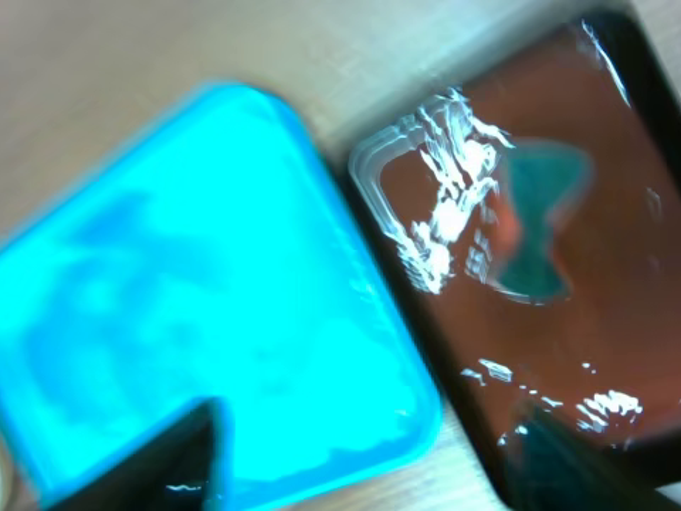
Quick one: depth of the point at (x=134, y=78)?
The depth is 37.9 centimetres.

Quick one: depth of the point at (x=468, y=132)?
The depth is 29.4 centimetres.

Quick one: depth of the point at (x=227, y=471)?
The depth is 41.0 centimetres.

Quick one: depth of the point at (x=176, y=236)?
The depth is 38.7 centimetres.

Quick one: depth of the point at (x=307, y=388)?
The depth is 36.8 centimetres.

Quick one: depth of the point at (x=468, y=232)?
The depth is 30.3 centimetres.

